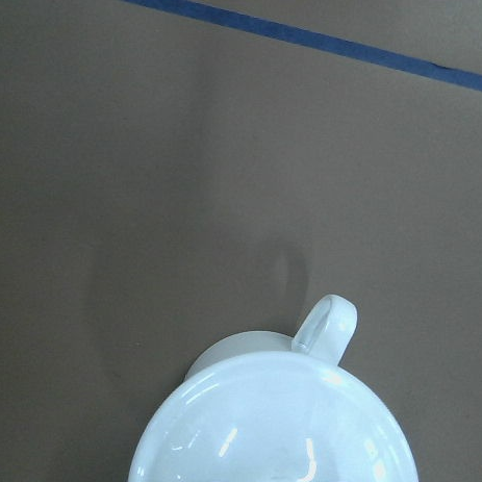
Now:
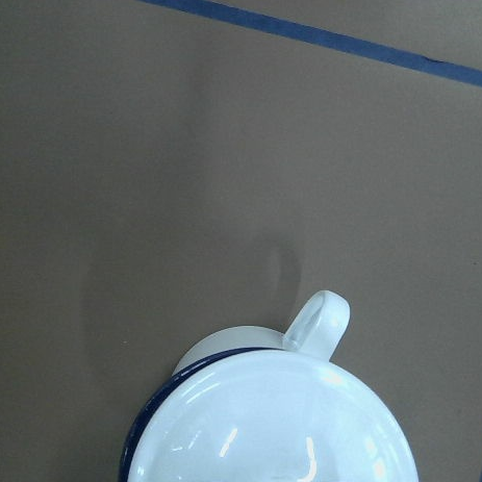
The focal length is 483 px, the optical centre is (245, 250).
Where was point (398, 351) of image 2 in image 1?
[406, 355]
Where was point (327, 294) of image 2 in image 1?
[334, 298]
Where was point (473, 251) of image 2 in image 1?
[481, 256]
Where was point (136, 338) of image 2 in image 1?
[147, 341]
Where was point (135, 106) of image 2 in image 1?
[148, 112]
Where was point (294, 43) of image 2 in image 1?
[304, 50]
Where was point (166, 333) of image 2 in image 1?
[176, 336]
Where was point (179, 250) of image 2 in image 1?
[189, 254]
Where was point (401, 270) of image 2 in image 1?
[409, 275]
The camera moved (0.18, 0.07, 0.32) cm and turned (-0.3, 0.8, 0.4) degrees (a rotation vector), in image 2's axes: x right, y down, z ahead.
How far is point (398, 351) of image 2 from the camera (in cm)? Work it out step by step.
Same point in image 1: (406, 355)
Lens distortion: small
Without the rotation = (406, 355) rotated by (0.3, -0.8, -0.4) degrees = (399, 351)
Parallax in x = 399 − 398 = 1 px, too small to triangulate
Depth by eye ≈ 30.0 cm
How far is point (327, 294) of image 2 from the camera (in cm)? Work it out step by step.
Same point in image 1: (334, 298)
Lens distortion: small
Without the rotation = (334, 298) rotated by (0.3, -0.8, -0.4) degrees = (327, 295)
Parallax in y = 295 − 294 = 1 px, too small to triangulate
Depth by eye ≈ 23.5 cm
